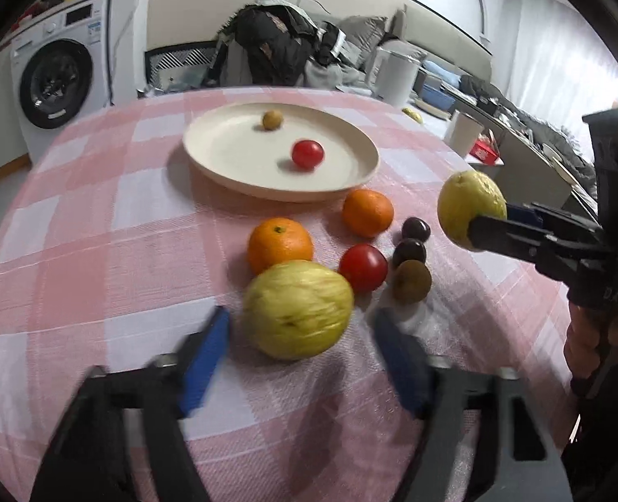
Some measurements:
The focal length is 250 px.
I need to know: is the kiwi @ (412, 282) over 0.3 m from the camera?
no
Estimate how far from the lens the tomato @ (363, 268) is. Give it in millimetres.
~146 mm
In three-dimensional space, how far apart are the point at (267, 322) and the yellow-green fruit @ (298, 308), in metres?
~0.014 m
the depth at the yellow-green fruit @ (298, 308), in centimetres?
~10.1 cm
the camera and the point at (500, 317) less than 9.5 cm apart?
no
